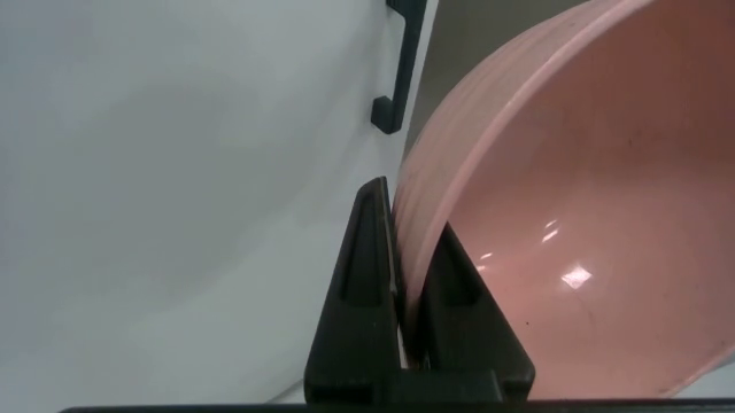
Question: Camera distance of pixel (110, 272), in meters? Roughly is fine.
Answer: roughly 0.19 meters

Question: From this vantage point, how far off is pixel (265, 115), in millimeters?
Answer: roughly 181 millimeters

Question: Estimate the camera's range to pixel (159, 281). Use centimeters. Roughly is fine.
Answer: roughly 22 centimeters

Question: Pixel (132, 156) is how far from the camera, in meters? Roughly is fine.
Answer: roughly 0.15 meters

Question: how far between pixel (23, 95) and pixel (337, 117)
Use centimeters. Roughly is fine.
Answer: roughly 13 centimeters

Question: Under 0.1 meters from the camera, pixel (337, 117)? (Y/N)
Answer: N

